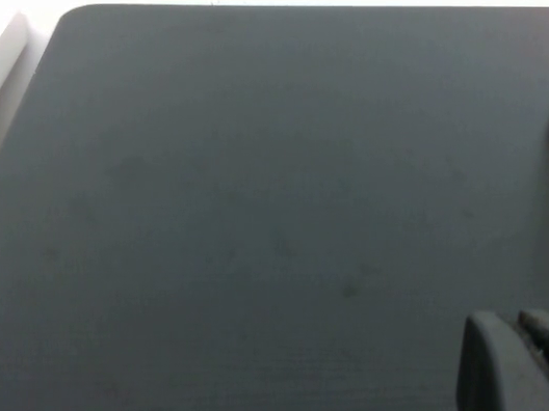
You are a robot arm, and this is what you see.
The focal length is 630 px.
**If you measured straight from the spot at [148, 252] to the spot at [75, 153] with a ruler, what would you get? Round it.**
~4 inches

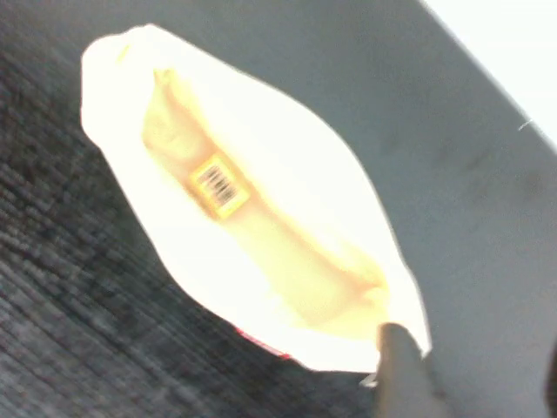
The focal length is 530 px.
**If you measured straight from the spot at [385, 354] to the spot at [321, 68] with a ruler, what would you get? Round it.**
~11 inches

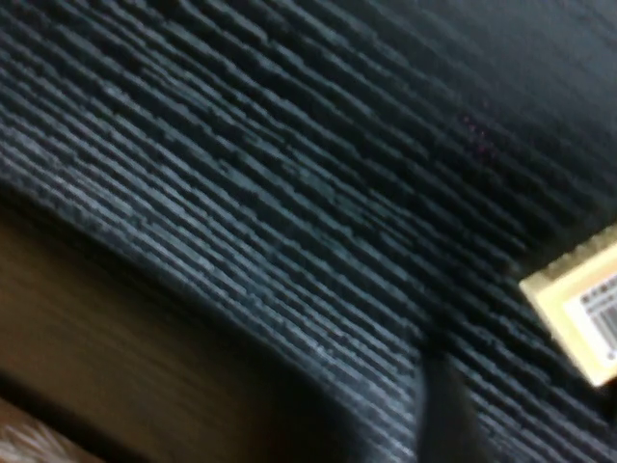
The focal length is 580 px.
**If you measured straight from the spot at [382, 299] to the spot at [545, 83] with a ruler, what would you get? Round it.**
~2 inches

